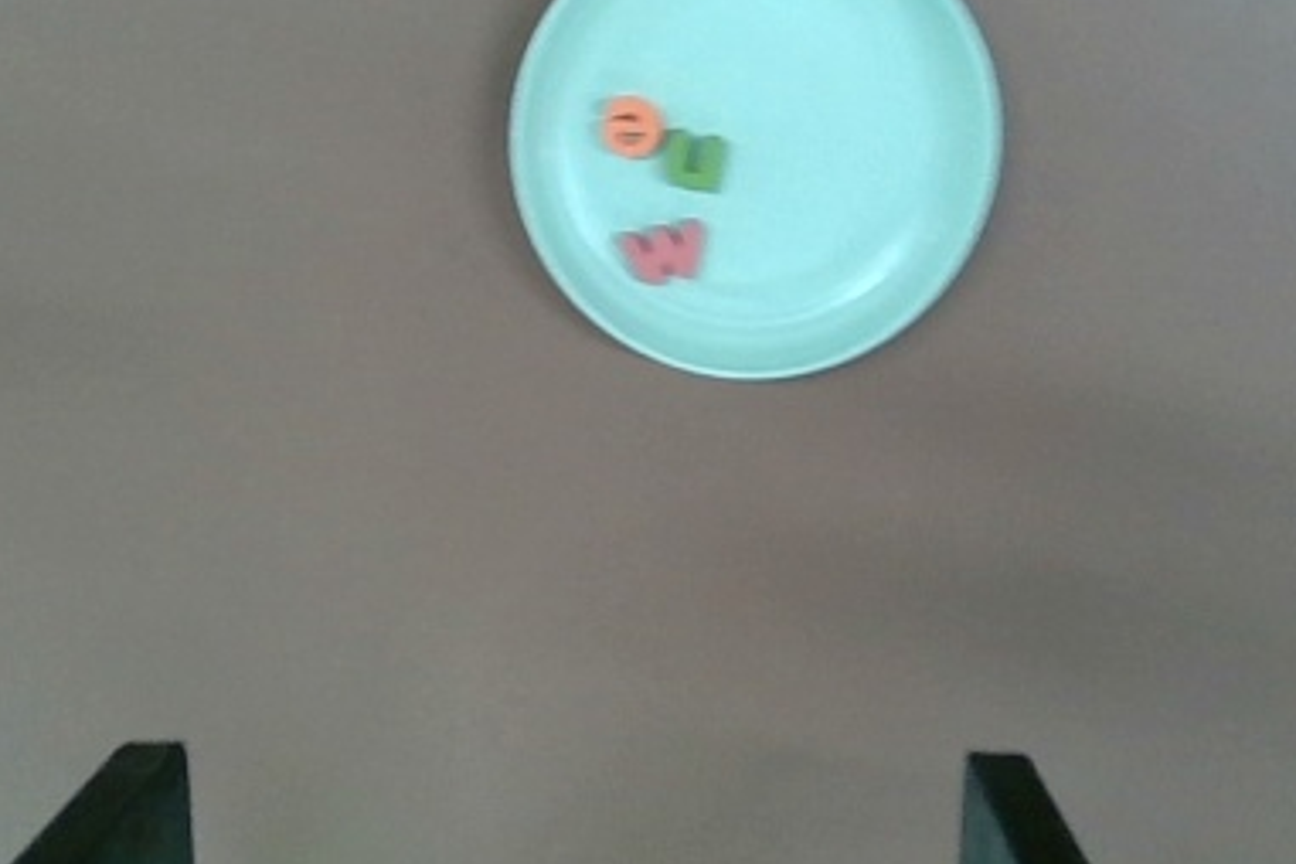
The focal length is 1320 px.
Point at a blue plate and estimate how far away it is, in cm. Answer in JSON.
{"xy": [777, 25], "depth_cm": 54.8}
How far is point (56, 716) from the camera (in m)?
0.634
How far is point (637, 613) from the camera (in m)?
0.621
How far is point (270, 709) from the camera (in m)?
0.633
